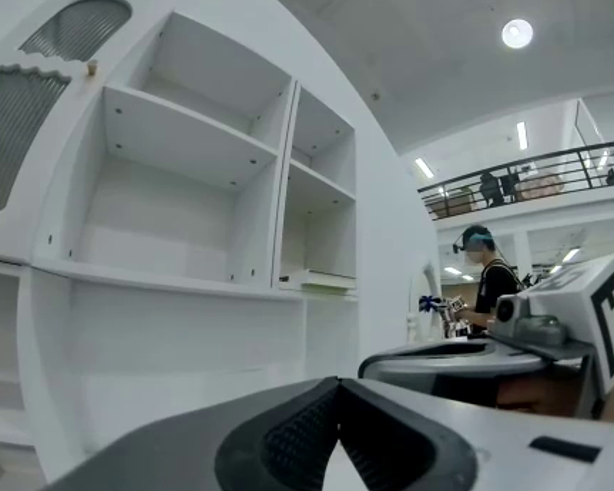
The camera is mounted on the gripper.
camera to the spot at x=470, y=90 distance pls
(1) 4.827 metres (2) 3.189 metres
(2) 3.189 metres
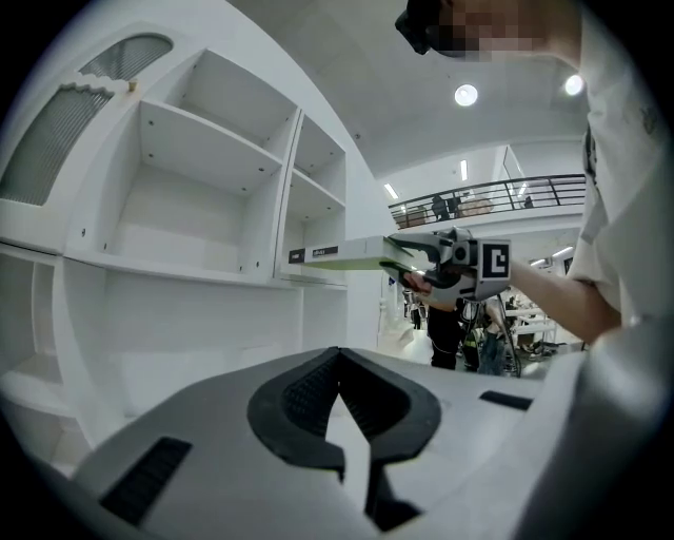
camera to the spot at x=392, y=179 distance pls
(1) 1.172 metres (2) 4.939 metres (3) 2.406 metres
(2) 4.939 metres
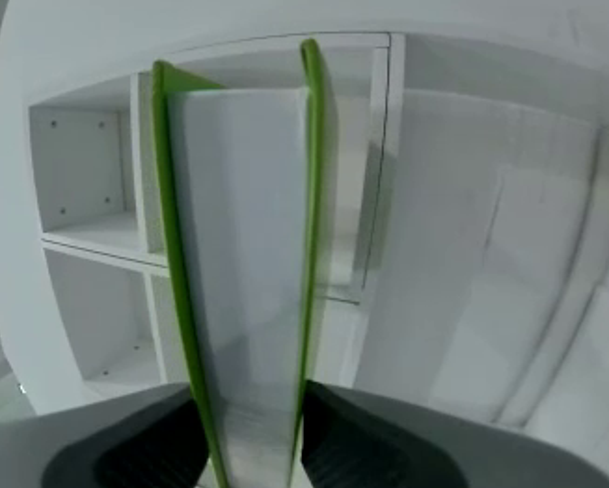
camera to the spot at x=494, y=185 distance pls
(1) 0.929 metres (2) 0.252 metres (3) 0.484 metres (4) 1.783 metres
(3) 0.484 metres
